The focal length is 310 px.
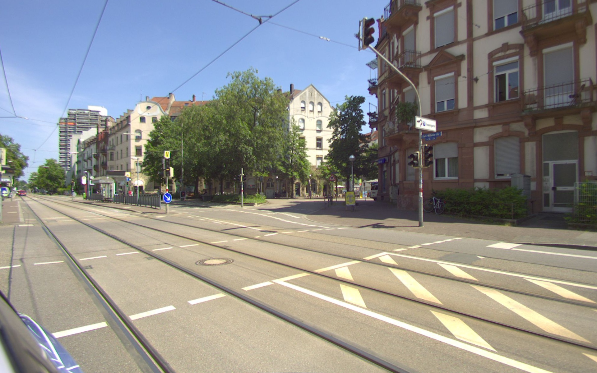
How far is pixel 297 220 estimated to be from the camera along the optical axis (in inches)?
664

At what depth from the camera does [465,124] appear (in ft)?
54.2

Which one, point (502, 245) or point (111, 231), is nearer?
point (502, 245)

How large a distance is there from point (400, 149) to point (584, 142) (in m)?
12.0

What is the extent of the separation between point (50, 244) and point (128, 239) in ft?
6.46

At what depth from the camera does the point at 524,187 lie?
13.0 metres

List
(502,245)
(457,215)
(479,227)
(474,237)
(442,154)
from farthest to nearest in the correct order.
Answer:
(442,154)
(457,215)
(479,227)
(474,237)
(502,245)

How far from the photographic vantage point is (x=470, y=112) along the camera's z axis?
16.3m

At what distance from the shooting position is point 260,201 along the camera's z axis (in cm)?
3151

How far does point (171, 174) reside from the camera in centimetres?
4615

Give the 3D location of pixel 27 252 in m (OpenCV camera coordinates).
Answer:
(-6.50, 1.60, 7.57)

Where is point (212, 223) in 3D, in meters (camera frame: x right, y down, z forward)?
(-3.64, 1.67, 13.86)

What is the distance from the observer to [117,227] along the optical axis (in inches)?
519

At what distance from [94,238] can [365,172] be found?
755 inches

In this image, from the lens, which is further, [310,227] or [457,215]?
[457,215]

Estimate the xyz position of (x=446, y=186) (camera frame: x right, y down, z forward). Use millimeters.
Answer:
(8506, 53, 17253)

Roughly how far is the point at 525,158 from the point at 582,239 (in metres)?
7.65

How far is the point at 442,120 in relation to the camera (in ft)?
57.3

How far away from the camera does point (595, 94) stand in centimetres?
1292

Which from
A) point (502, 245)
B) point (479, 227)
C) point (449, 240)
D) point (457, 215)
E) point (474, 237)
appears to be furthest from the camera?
point (457, 215)

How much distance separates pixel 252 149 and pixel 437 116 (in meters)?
17.2

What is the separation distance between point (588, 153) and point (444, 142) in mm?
5897
